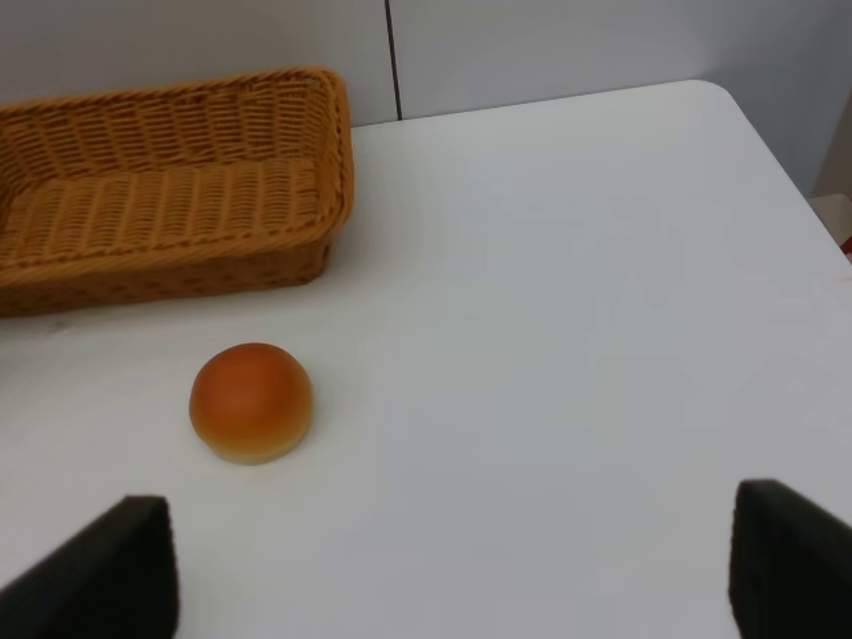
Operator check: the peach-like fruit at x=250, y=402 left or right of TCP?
left

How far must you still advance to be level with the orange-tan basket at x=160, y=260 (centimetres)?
~35.7 cm

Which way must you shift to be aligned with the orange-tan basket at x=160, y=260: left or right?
left

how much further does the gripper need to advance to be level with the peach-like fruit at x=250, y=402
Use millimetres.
~276 mm

